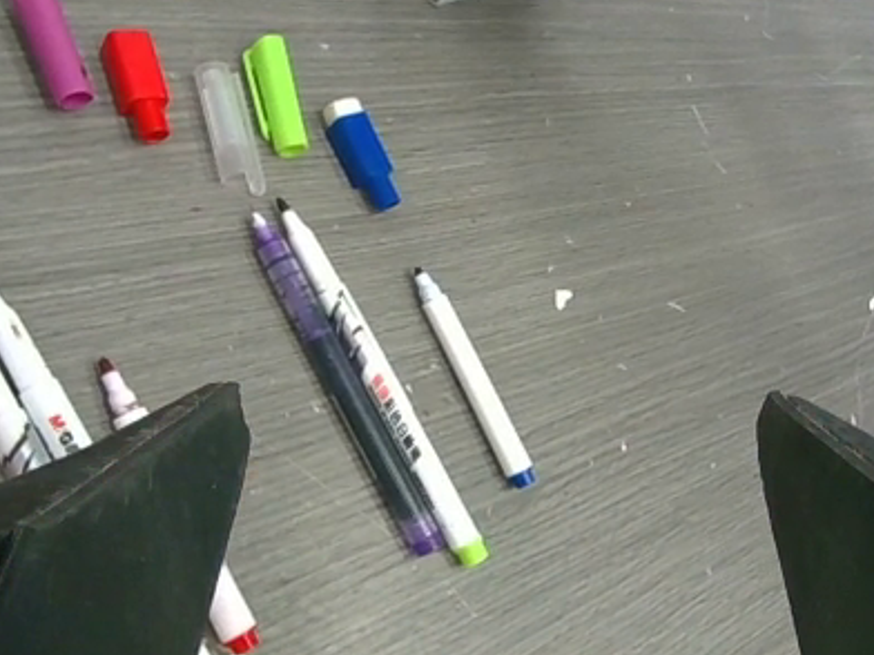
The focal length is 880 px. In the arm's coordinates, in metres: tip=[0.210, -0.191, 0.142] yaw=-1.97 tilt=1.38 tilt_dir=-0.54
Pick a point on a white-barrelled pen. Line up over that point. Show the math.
White-barrelled pen: at (500, 433)
Spot straight below the gripper: (239, 532)
Error right in the image: about 0.083 m
Error up in the image: about 0.043 m
Image right, in the arm's axes = (cos(yaw), sin(yaw)) = (cos(-1.97), sin(-1.97)) = (-0.389, -0.921)
Image up, in the arm's axes = (-sin(yaw), cos(yaw)) = (0.921, -0.389)
Move = error right * image right + error up * image up = 0.083 * (-0.389, -0.921) + 0.043 * (0.921, -0.389) = (0.007, -0.093) m
Target = tip + move = (0.210, -0.191) + (0.007, -0.093) = (0.217, -0.284) m
Length of the move = sqrt(0.007^2 + (-0.093)^2) = 0.093 m
Lined up to begin with (within 0.02 m)? 0.093 >= 0.02, so no
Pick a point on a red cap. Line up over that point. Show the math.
Red cap: at (128, 50)
Spot straight below the gripper: (239, 532)
Error right in the image: about -0.059 m
Error up in the image: about 0.135 m
Image right, in the arm's axes = (cos(yaw), sin(yaw)) = (cos(-1.97), sin(-1.97)) = (-0.389, -0.921)
Image up, in the arm's axes = (-sin(yaw), cos(yaw)) = (0.921, -0.389)
Move = error right * image right + error up * image up = -0.059 * (-0.389, -0.921) + 0.135 * (0.921, -0.389) = (0.147, 0.002) m
Target = tip + move = (0.210, -0.191) + (0.147, 0.002) = (0.357, -0.189) m
Length of the move = sqrt(0.147^2 + 0.002^2) = 0.147 m
Lined up to begin with (within 0.02 m)? 0.147 >= 0.02, so no
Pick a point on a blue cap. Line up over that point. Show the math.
Blue cap: at (357, 143)
Spot straight below the gripper: (239, 532)
Error right in the image: about 0.018 m
Error up in the image: about 0.132 m
Image right, in the arm's axes = (cos(yaw), sin(yaw)) = (cos(-1.97), sin(-1.97)) = (-0.389, -0.921)
Image up, in the arm's axes = (-sin(yaw), cos(yaw)) = (0.921, -0.389)
Move = error right * image right + error up * image up = 0.018 * (-0.389, -0.921) + 0.132 * (0.921, -0.389) = (0.115, -0.068) m
Target = tip + move = (0.210, -0.191) + (0.115, -0.068) = (0.325, -0.259) m
Length of the move = sqrt(0.115^2 + (-0.068)^2) = 0.134 m
Lined up to begin with (within 0.02 m)? 0.134 >= 0.02, so no
